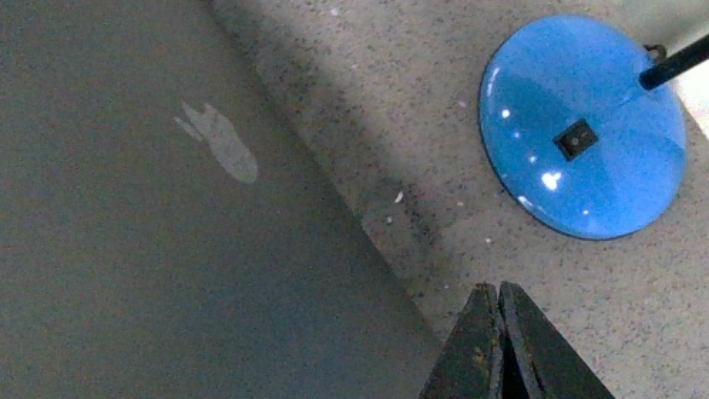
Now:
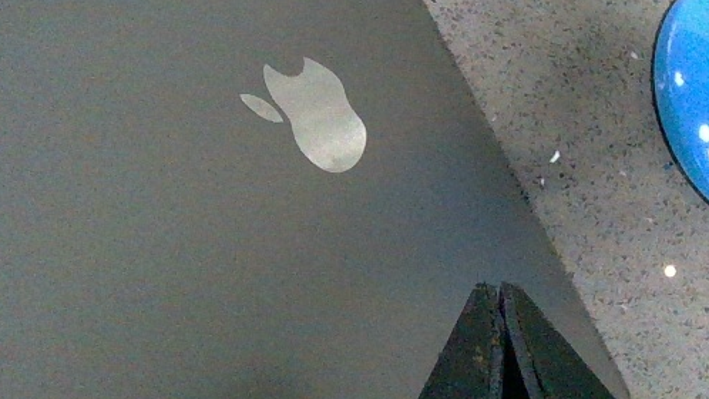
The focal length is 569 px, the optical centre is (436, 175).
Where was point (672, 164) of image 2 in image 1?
[503, 191]
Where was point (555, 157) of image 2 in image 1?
[399, 197]
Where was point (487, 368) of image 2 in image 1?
on the gripper
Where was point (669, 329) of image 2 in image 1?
hidden
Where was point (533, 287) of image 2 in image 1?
[385, 309]
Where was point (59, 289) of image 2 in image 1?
out of view
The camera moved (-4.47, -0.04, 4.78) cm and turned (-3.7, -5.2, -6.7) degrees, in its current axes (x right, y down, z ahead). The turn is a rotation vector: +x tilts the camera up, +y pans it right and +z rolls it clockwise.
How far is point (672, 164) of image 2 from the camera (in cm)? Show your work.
Match in image 1: (503, 191)
Lens distortion: small
Without the rotation = (503, 191) rotated by (3.7, 5.2, 6.7) degrees = (556, 165)
Shift in x = 556 - 672 = -116 px
Pixels from centre = 556 - 436 = 120 px
Depth = (focal length * move right - pixels from centre * move ahead) / shift = (569 * (-4.47) - 120 * 4.78) / (-116) = (-2543.43 - 573.6) / (-116) = -3117.03 / (-116) = 26.9 cm
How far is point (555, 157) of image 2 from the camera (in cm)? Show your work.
Match in image 1: (399, 197)
Lens distortion: small
Without the rotation = (399, 197) rotated by (3.7, 5.2, 6.7) degrees = (450, 159)
Shift in x = 450 - 555 = -105 px
Pixels from centre = 450 - 436 = 14 px
Depth = (focal length * move right - pixels from centre * move ahead) / shift = (569 * (-4.47) - 14 * 4.78) / (-105) = (-2543.43 - 66.92) / (-105) = -2610.35 / (-105) = 24.9 cm
